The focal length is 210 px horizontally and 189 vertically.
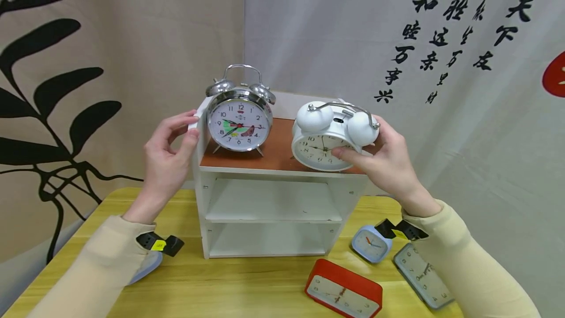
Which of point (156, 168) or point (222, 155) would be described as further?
point (222, 155)

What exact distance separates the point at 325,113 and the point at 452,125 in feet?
1.781

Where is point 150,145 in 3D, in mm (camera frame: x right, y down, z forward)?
(-182, -21, 284)

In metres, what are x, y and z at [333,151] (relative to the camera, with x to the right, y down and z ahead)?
(0.064, -0.012, 0.285)

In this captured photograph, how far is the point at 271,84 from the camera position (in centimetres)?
53.8

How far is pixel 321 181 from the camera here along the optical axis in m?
0.586

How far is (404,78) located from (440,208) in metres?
0.403

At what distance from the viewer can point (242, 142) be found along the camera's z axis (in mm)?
363

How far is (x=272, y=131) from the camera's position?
469 millimetres

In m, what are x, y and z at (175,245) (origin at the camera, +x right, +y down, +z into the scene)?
(-0.164, 0.142, 0.314)

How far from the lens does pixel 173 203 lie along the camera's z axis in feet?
2.115

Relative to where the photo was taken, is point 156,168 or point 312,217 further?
point 312,217

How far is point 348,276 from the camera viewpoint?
0.429 meters

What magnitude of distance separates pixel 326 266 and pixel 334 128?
348mm

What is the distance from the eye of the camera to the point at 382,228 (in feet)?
1.095

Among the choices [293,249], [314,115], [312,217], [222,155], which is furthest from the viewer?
[293,249]

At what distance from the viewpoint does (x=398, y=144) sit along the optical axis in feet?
0.900

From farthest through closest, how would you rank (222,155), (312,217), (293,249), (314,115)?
(293,249), (312,217), (222,155), (314,115)

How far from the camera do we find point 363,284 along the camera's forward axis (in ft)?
1.380

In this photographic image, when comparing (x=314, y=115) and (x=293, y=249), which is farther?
(x=293, y=249)

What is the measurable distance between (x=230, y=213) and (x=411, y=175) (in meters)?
0.347

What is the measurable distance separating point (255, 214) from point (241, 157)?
0.158m

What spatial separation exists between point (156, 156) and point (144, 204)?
2.87 inches
